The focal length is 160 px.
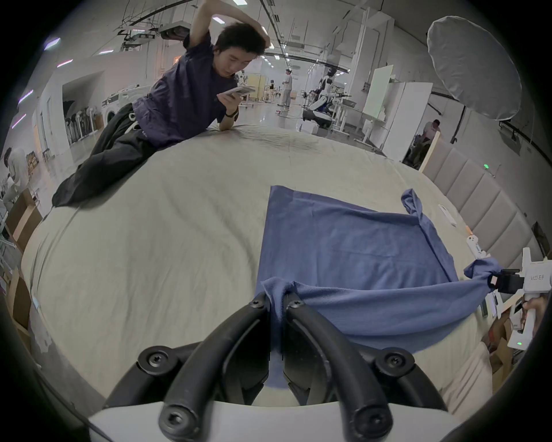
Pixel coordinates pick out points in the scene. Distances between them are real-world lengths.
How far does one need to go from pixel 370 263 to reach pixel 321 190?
214 millimetres

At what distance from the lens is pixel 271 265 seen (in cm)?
23.9

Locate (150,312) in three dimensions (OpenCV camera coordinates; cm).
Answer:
(-17.6, 12.7, 16.1)

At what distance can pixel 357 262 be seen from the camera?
258 mm

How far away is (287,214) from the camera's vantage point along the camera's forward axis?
1.029 ft

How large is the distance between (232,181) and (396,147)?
3.468 m

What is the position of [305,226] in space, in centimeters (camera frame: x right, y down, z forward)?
(5.5, 0.9, 30.1)

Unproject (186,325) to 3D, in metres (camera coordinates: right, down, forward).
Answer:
(-0.115, 0.134, 0.163)

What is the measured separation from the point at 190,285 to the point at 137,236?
6.03 inches

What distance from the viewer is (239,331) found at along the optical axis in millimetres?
65

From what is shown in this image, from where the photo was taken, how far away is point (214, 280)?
0.213 m

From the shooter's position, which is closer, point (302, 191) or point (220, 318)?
point (220, 318)

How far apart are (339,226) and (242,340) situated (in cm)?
29.1

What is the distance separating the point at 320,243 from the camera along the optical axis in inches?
11.01

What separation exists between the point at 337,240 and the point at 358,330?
16.2 centimetres

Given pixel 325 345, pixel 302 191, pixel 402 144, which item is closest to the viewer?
pixel 325 345

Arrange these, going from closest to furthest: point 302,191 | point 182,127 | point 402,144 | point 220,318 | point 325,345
point 325,345, point 220,318, point 302,191, point 182,127, point 402,144

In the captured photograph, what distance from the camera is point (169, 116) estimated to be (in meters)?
0.489

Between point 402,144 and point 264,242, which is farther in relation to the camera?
point 402,144

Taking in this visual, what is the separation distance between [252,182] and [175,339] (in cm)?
34.2

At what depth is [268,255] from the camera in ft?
0.821

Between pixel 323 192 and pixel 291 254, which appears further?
pixel 323 192

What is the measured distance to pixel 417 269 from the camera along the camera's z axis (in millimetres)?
243
